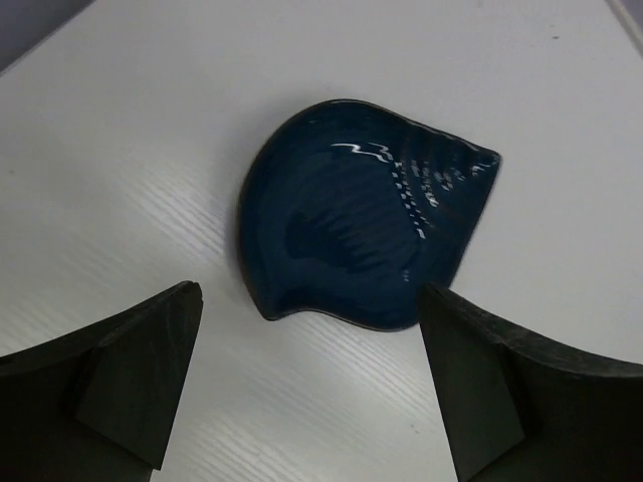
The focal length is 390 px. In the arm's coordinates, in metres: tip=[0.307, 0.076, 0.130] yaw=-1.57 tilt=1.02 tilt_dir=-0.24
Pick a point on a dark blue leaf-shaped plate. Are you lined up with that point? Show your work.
Dark blue leaf-shaped plate: pixel (363, 201)
Going straight down, the gripper lands at: (256, 286)
Gap right in the picture ≈ 0.076 m
Gap up in the picture ≈ 0.060 m
Picture right, in the arm's axes = (cos(yaw), sin(yaw)) = (cos(-1.57), sin(-1.57)) = (0.001, -1.000)
Picture up, in the arm's axes = (-sin(yaw), cos(yaw)) = (1.000, 0.001)
Move = gap right × picture right + gap up × picture up = 0.076 × (0.001, -1.000) + 0.060 × (1.000, 0.001) = (0.060, -0.076) m
Target = tip + move = (0.307, 0.076) + (0.060, -0.076) = (0.367, 0.000) m
Distance to move = √(0.060² + (-0.076)²) = 0.097 m
Lined up (within 0.02 m)? 0.097 ≥ 0.02, so no
